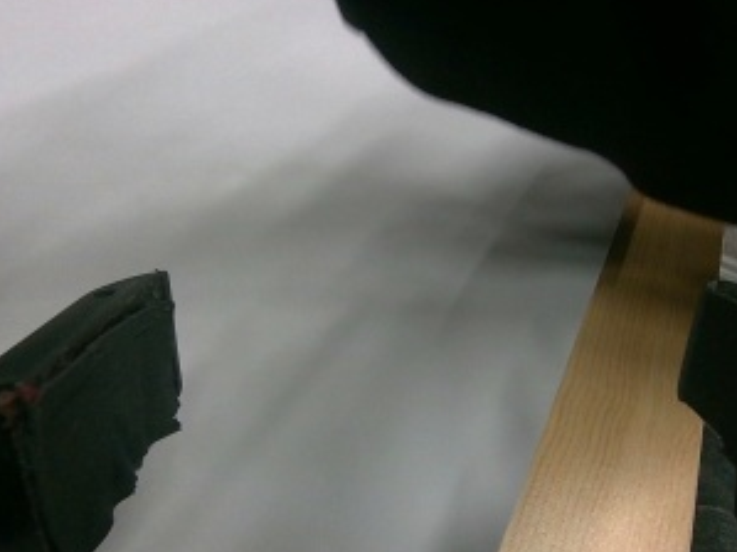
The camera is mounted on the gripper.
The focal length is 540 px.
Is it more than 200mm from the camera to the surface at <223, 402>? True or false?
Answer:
False.
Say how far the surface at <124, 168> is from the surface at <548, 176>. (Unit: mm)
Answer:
That's roughly 184mm.
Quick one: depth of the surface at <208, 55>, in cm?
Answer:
29.8cm.
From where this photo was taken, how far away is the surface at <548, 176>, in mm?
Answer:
Around 244mm.
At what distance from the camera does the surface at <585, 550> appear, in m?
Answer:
It's roughly 0.147m from the lens.
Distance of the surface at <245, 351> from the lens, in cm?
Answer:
Depth: 16.3cm.
